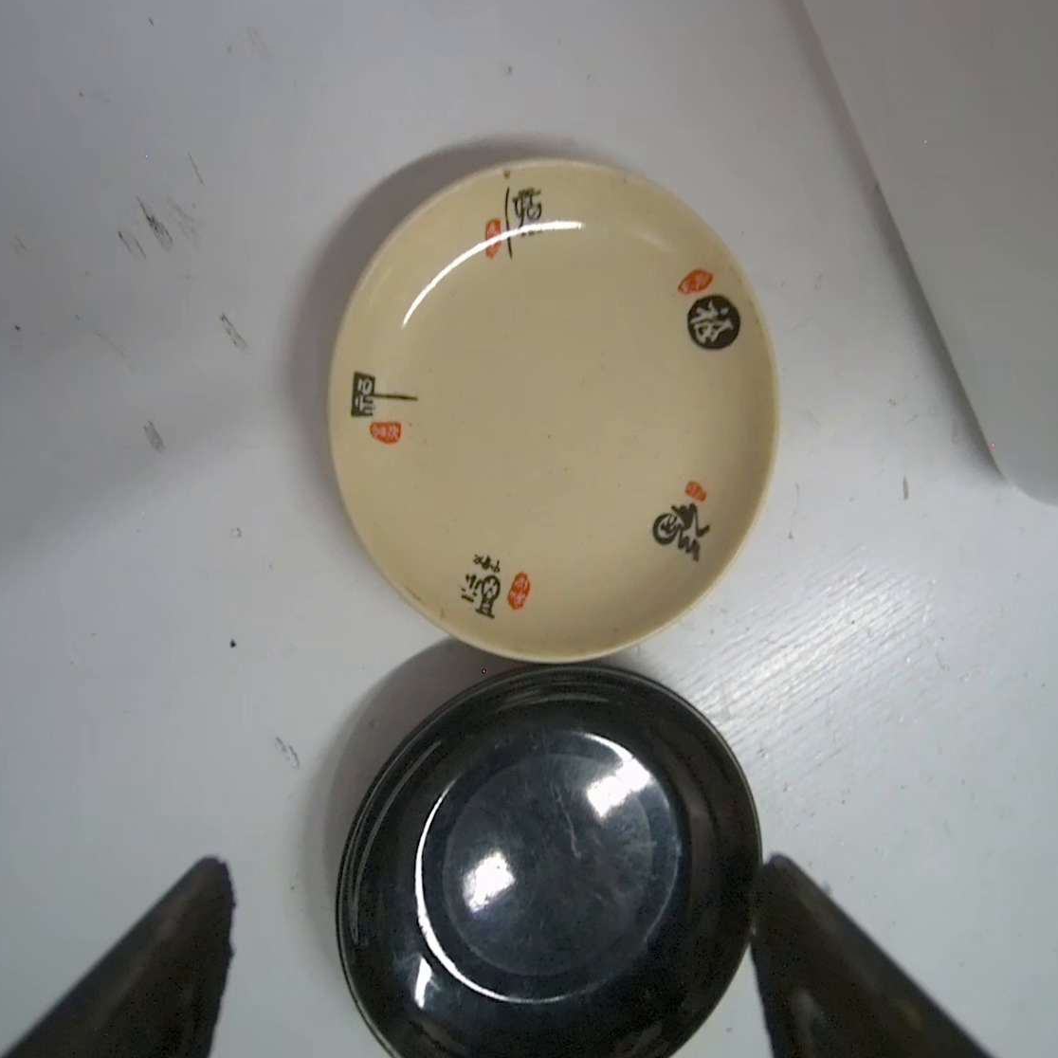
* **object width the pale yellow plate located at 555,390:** 6.0 in.
